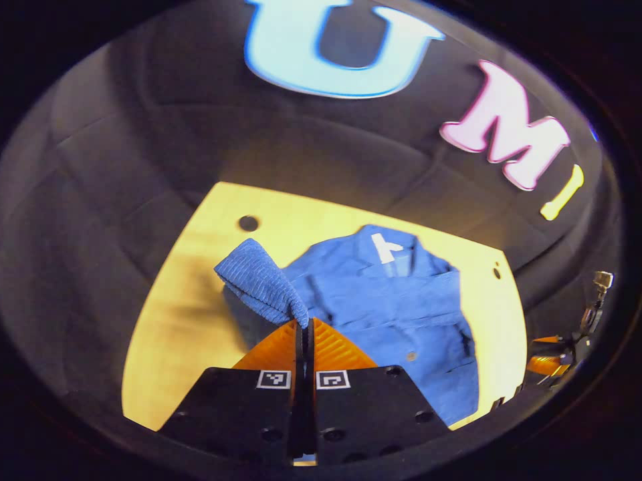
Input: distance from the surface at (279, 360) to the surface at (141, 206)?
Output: 52.3cm.
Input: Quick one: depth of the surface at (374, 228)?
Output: 51.3cm.
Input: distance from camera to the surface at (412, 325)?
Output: 37.1cm.
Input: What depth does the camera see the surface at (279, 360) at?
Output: 8.6cm.
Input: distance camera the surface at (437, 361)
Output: 32.6cm.
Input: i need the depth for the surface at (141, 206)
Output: 37.2cm.
